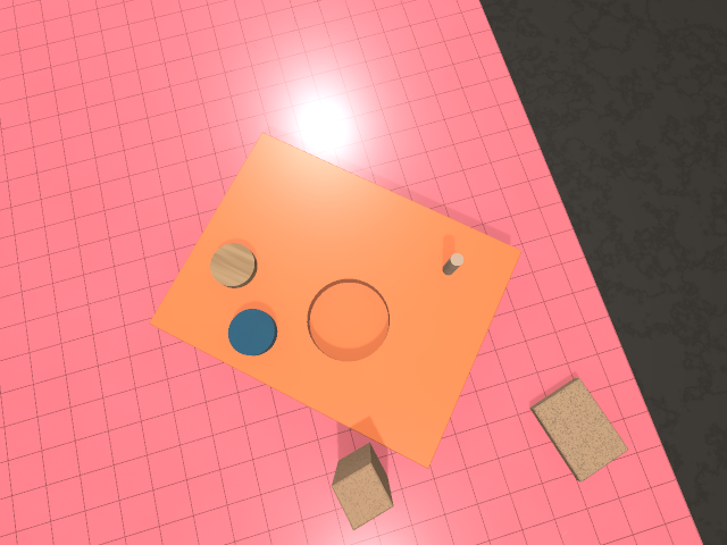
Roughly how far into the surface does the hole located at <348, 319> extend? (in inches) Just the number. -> 0.5
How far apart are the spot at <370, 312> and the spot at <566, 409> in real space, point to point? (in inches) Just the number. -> 5.6
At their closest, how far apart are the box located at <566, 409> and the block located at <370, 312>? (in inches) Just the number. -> 2.0
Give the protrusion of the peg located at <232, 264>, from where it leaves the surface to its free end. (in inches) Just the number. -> 0.3
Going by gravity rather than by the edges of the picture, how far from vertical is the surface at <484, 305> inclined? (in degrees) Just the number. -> 90
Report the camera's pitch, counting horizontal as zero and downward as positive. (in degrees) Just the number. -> 78
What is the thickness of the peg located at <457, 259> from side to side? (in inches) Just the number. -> 0.3
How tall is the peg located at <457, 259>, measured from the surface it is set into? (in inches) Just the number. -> 1.1
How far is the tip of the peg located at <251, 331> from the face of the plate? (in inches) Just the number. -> 0.3
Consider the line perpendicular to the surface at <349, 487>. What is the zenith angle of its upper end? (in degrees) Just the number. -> 0
